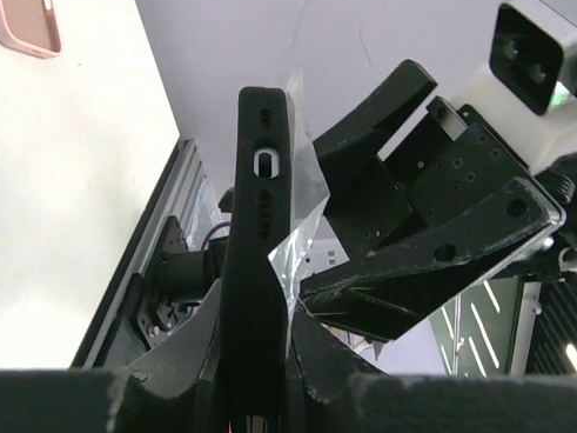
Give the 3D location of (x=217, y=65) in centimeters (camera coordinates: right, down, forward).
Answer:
(-11.0, -23.4, 71.9)

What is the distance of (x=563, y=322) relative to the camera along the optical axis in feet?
12.638

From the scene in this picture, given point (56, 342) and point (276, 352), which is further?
point (56, 342)

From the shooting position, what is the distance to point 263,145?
0.103 meters

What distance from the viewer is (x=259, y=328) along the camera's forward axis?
0.306ft

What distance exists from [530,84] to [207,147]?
646 mm

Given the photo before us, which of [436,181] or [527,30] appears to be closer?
[527,30]

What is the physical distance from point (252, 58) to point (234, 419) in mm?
682

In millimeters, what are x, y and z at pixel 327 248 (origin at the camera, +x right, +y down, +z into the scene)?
(47, 41, 577)

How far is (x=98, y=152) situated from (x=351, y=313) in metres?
0.358

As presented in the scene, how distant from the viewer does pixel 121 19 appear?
56.6cm

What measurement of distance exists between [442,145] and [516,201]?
5.5cm

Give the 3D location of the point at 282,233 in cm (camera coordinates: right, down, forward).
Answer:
(-0.1, 0.4, 9.7)

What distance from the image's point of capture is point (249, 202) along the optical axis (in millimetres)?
98

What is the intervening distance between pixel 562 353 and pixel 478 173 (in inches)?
174.86

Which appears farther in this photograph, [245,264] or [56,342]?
[56,342]

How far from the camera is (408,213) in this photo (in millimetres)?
241

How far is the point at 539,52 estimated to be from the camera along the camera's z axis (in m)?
0.195

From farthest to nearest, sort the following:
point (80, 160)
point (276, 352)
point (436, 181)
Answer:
point (80, 160) → point (436, 181) → point (276, 352)

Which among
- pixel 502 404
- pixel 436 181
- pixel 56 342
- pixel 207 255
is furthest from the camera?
pixel 207 255

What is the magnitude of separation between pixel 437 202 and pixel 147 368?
187 mm

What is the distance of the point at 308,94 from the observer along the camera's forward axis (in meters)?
0.747

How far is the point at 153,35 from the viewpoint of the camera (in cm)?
68.8
